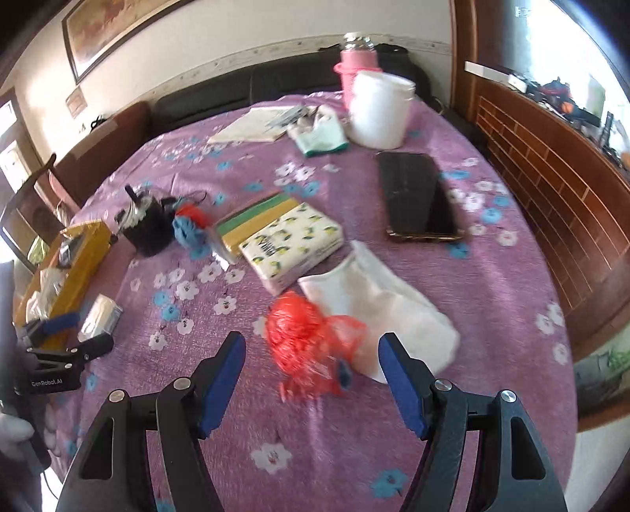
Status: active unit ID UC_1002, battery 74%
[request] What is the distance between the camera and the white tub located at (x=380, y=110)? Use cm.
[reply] 25.1 centimetres
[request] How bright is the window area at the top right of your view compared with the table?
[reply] Much brighter, nearly washed out
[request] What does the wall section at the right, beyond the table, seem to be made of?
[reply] Brick
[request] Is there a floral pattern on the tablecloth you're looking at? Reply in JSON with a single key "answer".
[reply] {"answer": "yes"}
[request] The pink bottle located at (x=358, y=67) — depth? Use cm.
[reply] 32.2 centimetres
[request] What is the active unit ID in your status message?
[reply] UC_1002
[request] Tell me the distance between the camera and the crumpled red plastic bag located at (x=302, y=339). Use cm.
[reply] 12.9 centimetres
